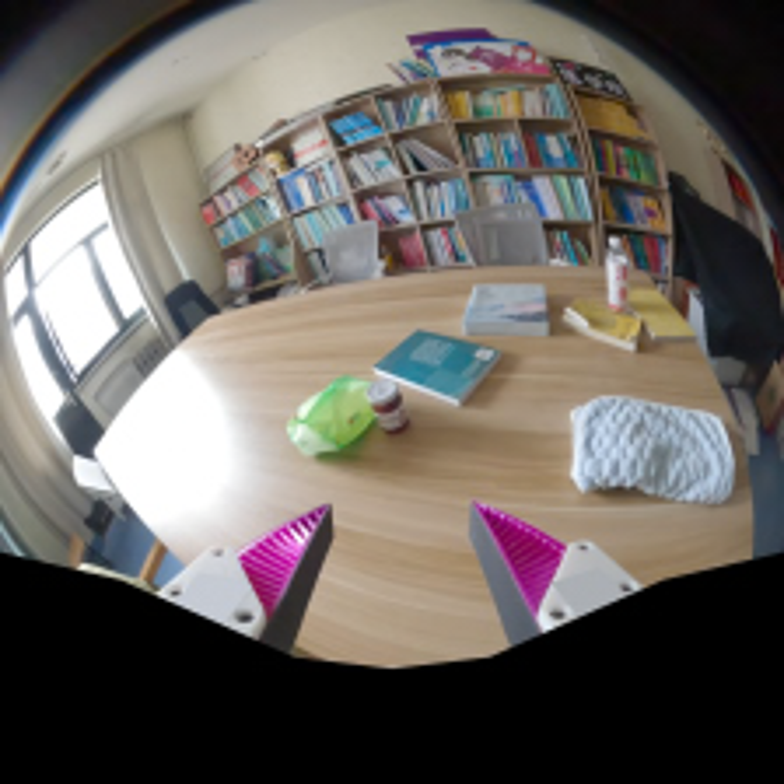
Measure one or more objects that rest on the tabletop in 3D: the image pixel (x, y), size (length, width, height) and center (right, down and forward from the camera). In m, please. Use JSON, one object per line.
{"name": "small brown jar", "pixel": [383, 397], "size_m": [0.055, 0.046, 0.091], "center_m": [-0.004, 0.033, 0.545]}

